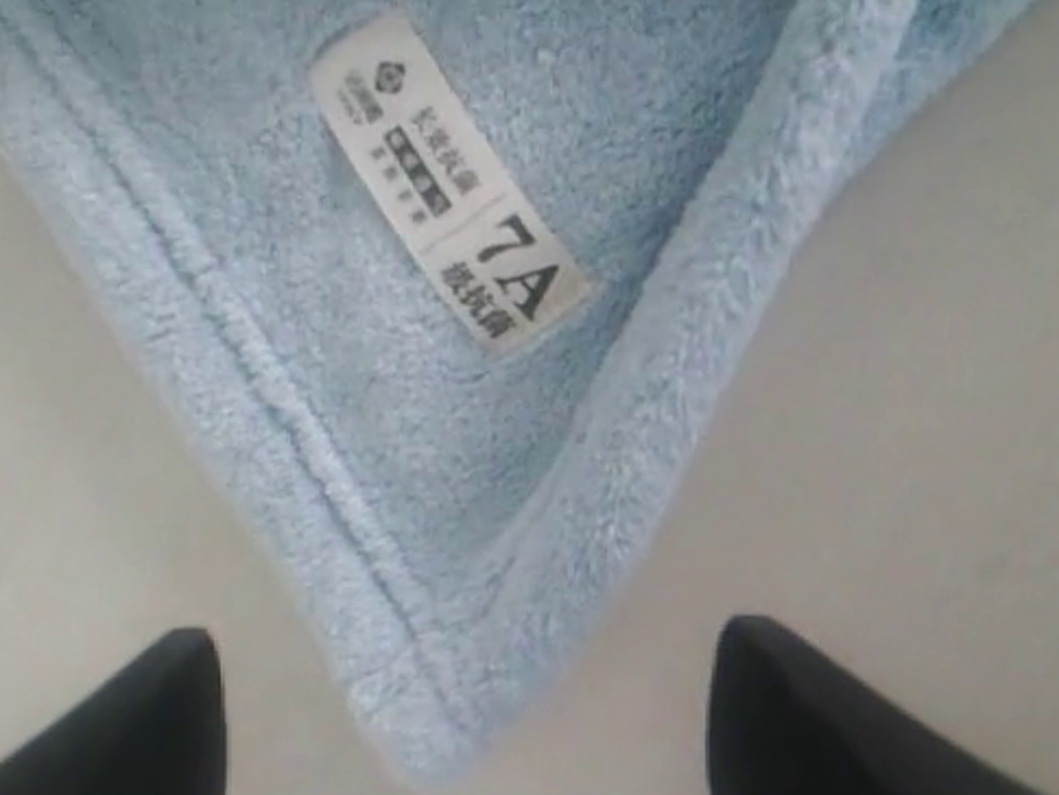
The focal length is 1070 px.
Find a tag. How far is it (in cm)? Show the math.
Location: (437, 180)
Endpoints: (343, 41), (543, 330)
Span in the image = sqrt((543 - 343)^2 + (330 - 41)^2) = 351 px
Physical span: about 5.9 cm
Distance from the camera = focal length * physical span / span in the image = 1070 * 5.9 / 351 = 18.0 cm
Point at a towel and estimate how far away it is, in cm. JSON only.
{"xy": [437, 252], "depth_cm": 17.8}
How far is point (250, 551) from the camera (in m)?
0.185
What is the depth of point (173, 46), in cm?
18.4
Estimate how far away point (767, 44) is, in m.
0.167
